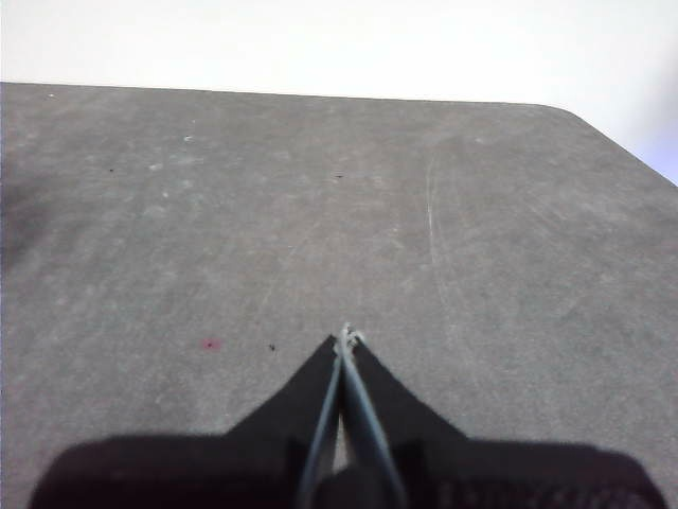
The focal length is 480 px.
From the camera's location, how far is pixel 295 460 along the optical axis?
6.4 centimetres

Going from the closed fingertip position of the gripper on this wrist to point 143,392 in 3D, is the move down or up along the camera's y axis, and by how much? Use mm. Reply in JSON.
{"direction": "down", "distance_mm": 49}

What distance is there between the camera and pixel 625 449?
0.249 metres

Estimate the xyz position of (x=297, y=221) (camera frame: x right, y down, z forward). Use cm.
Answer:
(-4.4, -2.8, 41.9)

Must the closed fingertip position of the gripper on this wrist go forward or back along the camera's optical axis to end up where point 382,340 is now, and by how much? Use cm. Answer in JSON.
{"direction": "forward", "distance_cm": 16.9}

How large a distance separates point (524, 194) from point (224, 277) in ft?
1.054

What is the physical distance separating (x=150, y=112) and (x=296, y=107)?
194mm

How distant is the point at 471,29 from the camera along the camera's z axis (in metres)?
0.690

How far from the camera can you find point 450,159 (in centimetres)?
56.1

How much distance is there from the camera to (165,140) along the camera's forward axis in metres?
0.547

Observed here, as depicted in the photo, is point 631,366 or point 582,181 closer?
point 631,366

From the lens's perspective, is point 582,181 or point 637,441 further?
point 582,181

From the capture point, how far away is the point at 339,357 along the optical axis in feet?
0.369

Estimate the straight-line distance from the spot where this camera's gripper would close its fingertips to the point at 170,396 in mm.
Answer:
163

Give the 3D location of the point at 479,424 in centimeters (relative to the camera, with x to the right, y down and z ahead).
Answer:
(7.0, 9.2, 25.6)

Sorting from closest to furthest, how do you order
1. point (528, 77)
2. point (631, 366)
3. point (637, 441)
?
point (637, 441) < point (631, 366) < point (528, 77)

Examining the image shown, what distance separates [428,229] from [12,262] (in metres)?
0.322

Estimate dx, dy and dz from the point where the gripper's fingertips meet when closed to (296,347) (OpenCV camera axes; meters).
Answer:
(-0.031, 0.032, 0.159)

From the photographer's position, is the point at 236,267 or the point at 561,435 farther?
the point at 236,267

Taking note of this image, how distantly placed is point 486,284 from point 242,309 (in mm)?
181

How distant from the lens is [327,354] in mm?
113

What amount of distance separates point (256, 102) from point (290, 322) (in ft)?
1.556

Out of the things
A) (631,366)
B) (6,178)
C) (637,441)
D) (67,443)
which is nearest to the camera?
(67,443)

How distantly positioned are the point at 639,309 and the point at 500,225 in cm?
13.2

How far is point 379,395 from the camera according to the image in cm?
9.5

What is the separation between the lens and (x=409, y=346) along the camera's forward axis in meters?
0.301

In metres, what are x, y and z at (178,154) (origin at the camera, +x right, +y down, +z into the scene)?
(-0.183, -0.107, 0.518)
